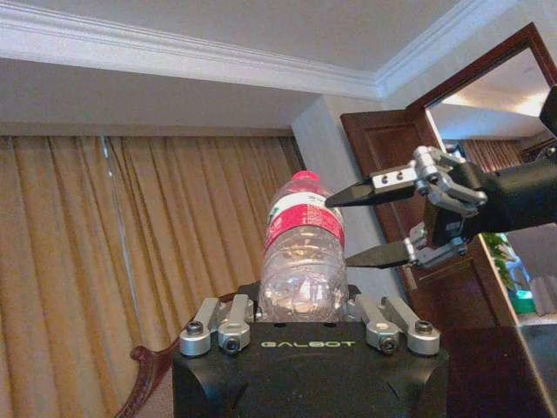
### Estimate the camera's range to the spot at column 378, row 209. (in m)
2.2 meters

### Q: distance between the spot at column 83, row 135 and the spot at column 494, row 293 (m)?
3.0 meters

### I want to know how far the spot at column 466, row 48 is from the camera. (in m)
2.4 meters

### please estimate depth for the spot at column 494, row 293
(in m)
2.4 meters

### In this picture, how far from the camera is the spot at column 83, row 135 (m)?
2.2 meters

### Estimate, in the real 3D scene, the distance from the spot at column 421, row 53 to the spot at column 378, row 209. (in m)
1.4 meters

